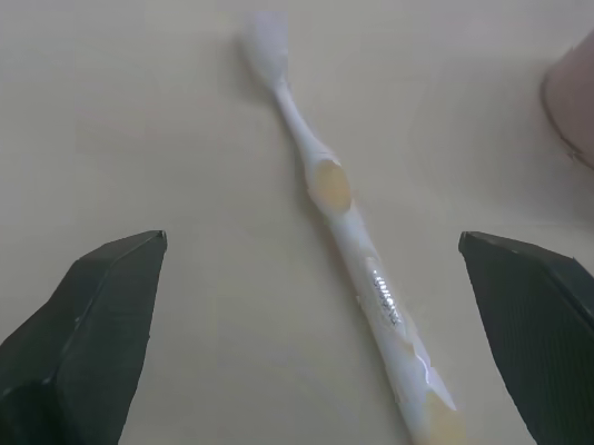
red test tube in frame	no
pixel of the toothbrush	(349, 263)
